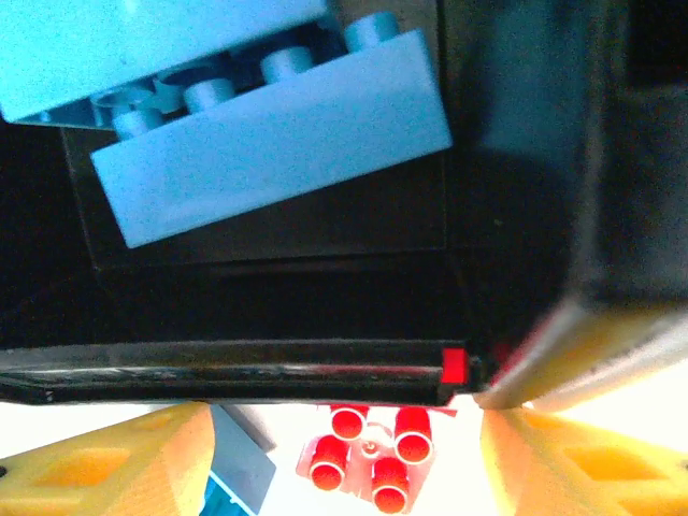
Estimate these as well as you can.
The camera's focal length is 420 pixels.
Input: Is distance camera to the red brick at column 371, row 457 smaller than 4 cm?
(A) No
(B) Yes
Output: A
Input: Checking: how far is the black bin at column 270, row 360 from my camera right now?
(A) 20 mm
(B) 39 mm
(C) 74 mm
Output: C
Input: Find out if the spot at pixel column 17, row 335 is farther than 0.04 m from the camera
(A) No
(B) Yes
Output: B
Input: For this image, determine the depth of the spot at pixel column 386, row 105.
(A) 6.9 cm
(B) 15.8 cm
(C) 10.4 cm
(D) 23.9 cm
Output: A
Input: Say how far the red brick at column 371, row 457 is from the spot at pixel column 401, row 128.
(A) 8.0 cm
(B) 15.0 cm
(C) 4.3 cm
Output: A
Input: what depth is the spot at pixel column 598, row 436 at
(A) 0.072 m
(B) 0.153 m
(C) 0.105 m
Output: A
